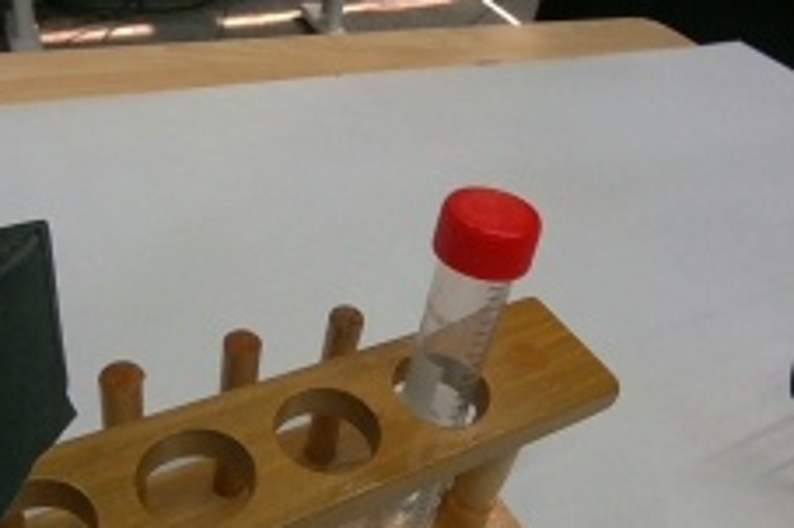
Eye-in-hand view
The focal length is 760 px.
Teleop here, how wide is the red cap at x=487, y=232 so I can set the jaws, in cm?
1.9 cm
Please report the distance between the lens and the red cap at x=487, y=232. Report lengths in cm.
14.9 cm
